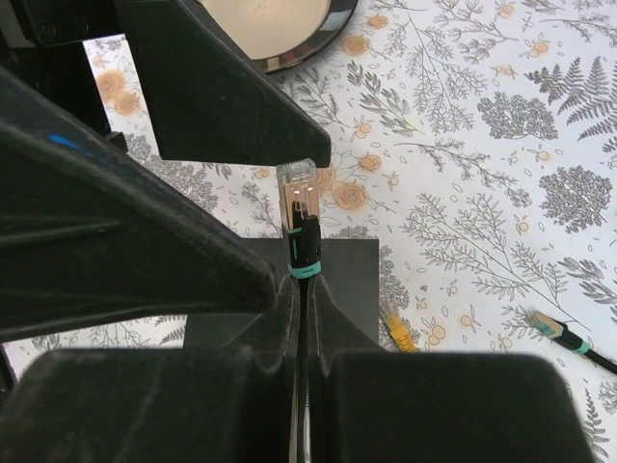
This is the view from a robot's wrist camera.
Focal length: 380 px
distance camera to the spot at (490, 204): 33.3 centimeters.
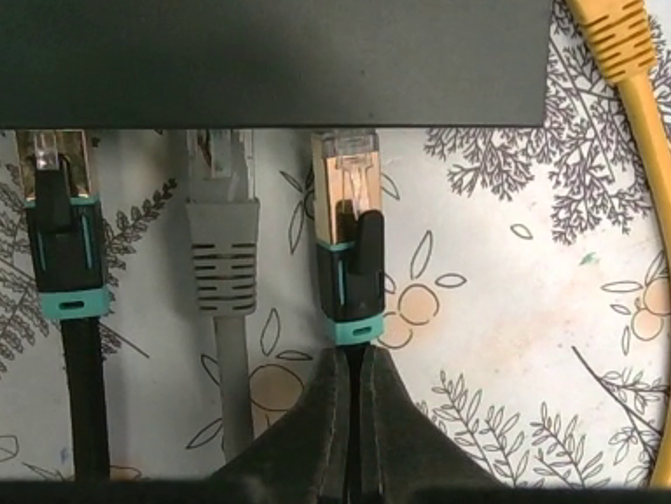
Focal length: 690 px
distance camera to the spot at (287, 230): 14.5 centimeters.
